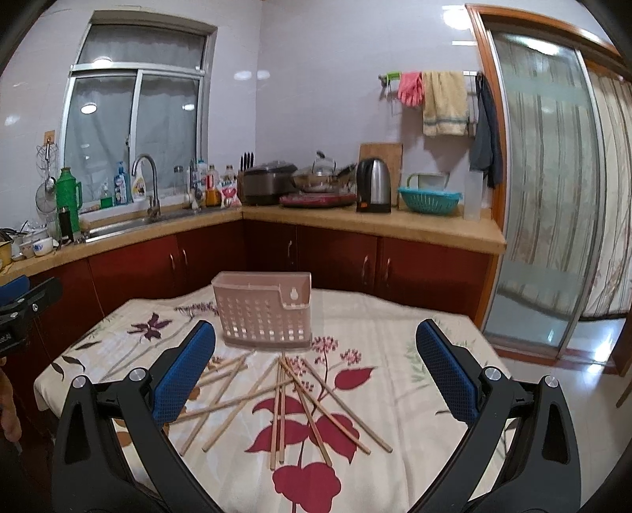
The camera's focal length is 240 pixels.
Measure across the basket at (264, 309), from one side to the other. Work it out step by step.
Actual size ≈ 15.6 cm
Edges: (261, 272), (261, 349)
Size in pixels = 349 − 272 = 77 px
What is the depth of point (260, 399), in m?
0.337
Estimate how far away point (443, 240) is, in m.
0.644
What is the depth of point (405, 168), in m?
1.184
